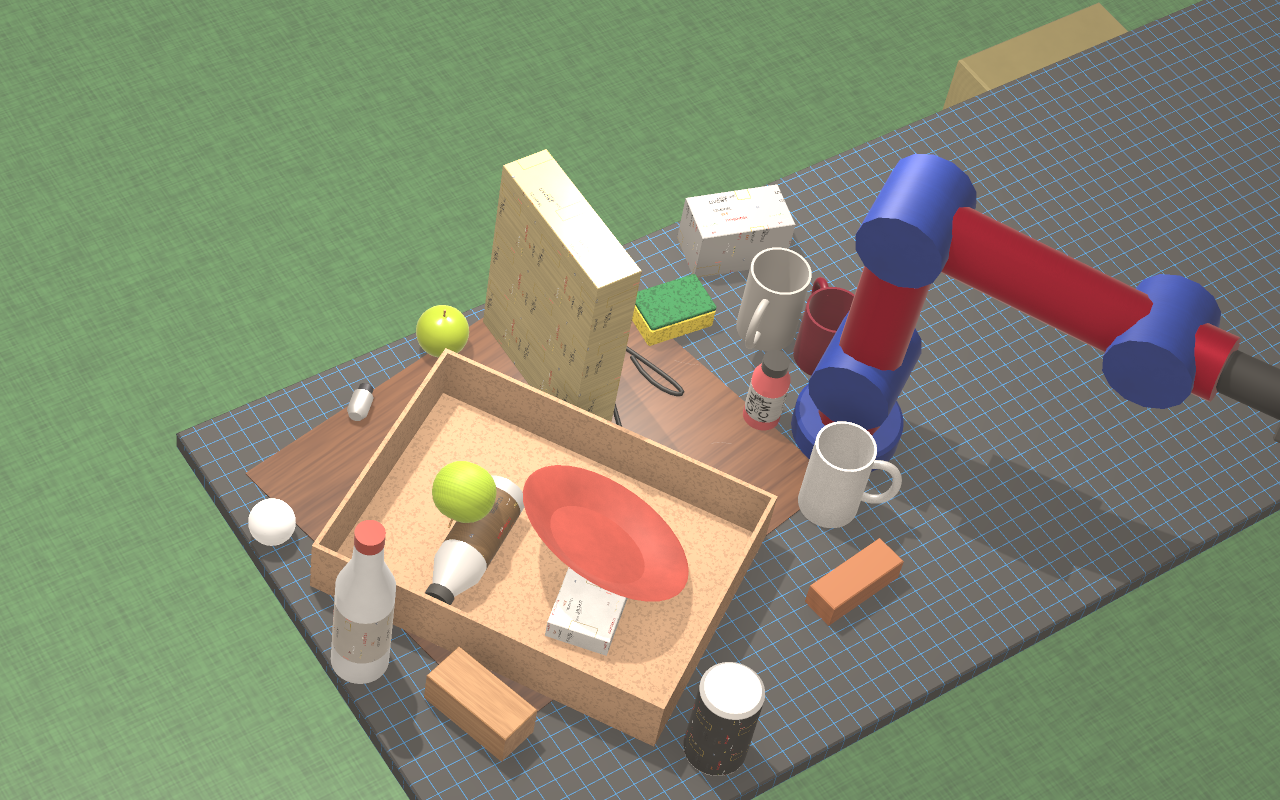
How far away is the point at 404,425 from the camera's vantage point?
107.86 inches

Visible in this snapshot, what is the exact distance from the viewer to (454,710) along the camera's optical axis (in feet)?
8.441

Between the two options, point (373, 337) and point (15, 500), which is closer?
point (15, 500)

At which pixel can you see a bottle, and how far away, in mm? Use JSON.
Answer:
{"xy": [474, 544], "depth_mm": 2660}

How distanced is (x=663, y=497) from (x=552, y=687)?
0.289 m

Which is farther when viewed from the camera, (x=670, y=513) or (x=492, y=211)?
(x=492, y=211)

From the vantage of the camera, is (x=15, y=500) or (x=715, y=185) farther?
(x=715, y=185)

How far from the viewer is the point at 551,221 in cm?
266.6

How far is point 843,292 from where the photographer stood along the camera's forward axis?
290.6 cm

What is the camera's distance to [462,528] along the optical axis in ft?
8.765

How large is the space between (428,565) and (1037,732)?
4.524 feet

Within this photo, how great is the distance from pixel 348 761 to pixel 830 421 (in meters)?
1.096

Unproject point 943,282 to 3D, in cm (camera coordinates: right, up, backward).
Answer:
(36.4, 14.1, -304.6)

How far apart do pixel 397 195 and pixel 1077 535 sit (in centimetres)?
173.6

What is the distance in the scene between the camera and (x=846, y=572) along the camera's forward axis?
107.41 inches

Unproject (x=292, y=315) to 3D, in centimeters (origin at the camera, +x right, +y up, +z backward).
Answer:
(-55.5, 13.5, -406.2)

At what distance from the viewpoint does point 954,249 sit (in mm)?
2565

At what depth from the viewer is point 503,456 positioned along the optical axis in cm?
279.9
